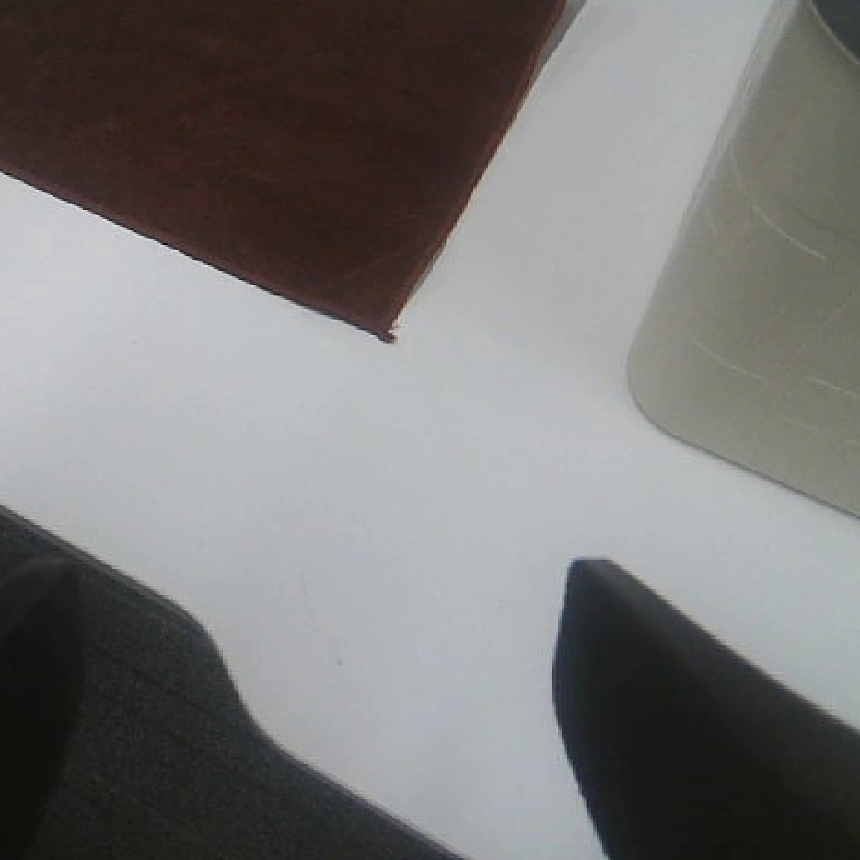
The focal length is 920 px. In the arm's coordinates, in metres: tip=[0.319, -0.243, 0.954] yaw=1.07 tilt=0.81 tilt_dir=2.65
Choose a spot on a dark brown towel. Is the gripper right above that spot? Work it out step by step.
Dark brown towel: pixel (295, 131)
Where the gripper would land: (313, 750)
Error right in the picture ≈ -0.007 m
Error up in the picture ≈ 0.292 m
Picture right, in the arm's axes = (cos(yaw), sin(yaw)) = (cos(1.07), sin(1.07)) = (0.480, 0.877)
Picture up, in the arm's axes = (-sin(yaw), cos(yaw)) = (-0.877, 0.480)
Move = error right × picture right + error up × picture up = -0.007 × (0.480, 0.877) + 0.292 × (-0.877, 0.480) = (-0.259, 0.134) m
Target = tip + move = (0.319, -0.243) + (-0.259, 0.134) = (0.060, -0.109) m
Length of the move = √((-0.259)² + 0.134²) = 0.292 m
Lined up (within 0.02 m)? 0.292 ≥ 0.02, so no
